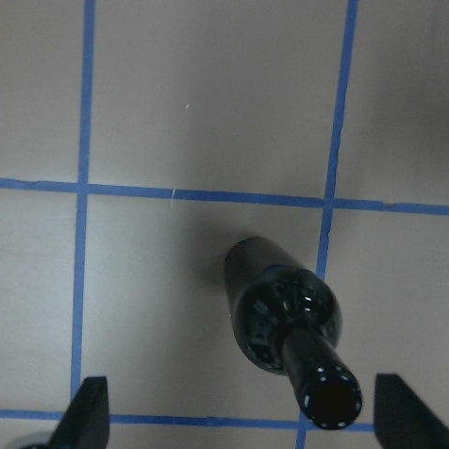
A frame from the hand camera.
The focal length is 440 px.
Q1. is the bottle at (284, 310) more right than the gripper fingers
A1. yes

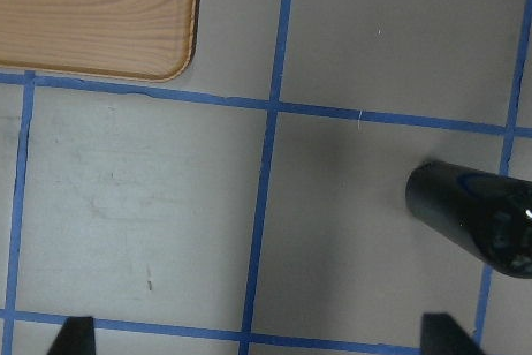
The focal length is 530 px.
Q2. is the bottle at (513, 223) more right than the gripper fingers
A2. yes

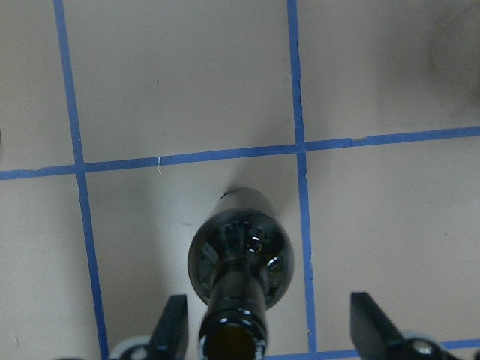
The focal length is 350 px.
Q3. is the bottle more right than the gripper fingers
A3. no

